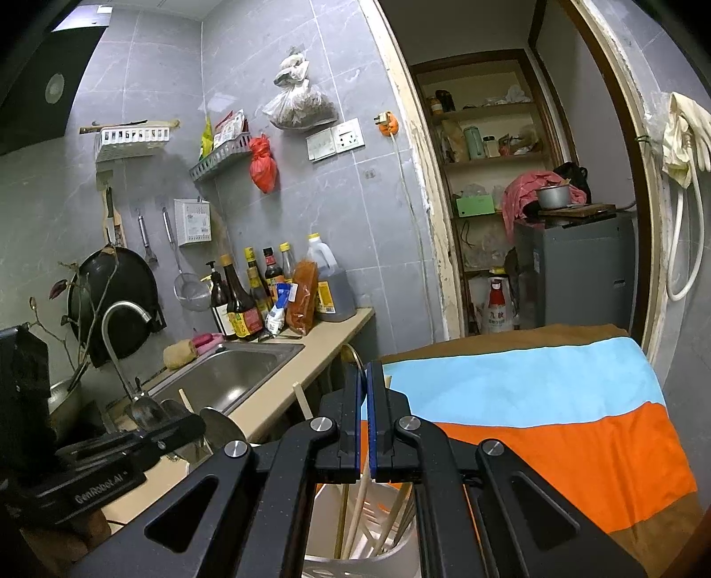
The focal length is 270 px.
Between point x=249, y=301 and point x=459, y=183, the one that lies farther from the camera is point x=459, y=183.
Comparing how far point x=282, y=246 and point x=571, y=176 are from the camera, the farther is point x=571, y=176.
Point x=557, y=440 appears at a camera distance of 21.9cm.
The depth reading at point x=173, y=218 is 75.3cm.
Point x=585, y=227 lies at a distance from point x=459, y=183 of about 115.7cm.
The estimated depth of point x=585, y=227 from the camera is 75.2cm.
